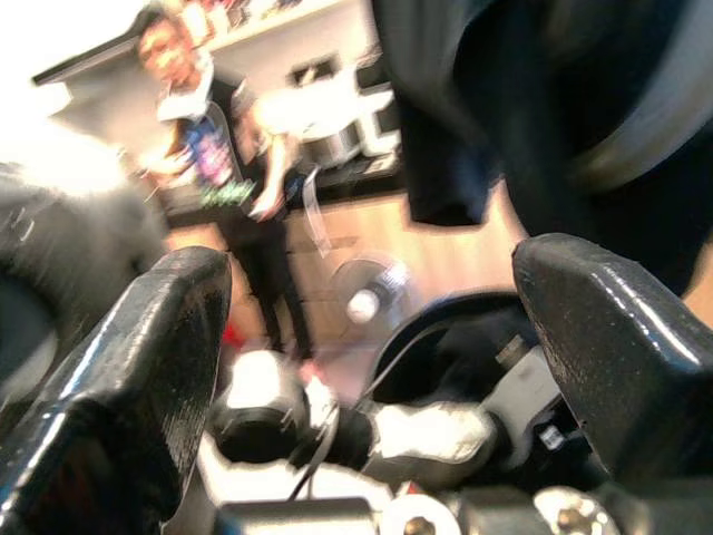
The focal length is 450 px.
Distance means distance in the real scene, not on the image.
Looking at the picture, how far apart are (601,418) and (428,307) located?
0.508 metres

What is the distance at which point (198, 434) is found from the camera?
8.1 centimetres

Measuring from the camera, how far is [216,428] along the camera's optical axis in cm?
30.1

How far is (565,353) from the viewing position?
0.086m

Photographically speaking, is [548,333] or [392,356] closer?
[548,333]

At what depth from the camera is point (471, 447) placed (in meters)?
0.352

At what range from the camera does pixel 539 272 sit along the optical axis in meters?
0.090

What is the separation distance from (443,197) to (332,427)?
0.890 ft

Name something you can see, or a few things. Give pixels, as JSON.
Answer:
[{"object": "person", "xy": [211, 156]}]

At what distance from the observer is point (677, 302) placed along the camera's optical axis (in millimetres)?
65

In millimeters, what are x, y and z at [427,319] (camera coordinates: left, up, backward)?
(-90, -73, -581)

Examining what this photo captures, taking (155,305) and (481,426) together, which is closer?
(155,305)

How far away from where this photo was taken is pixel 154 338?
0.063 meters

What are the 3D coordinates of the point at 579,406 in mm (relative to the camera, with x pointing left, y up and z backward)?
(-42, -27, -84)

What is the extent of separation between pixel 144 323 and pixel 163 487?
2.5cm

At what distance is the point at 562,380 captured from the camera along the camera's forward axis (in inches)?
3.57

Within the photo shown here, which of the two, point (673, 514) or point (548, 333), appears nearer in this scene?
point (673, 514)

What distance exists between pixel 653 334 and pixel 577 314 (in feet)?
0.055
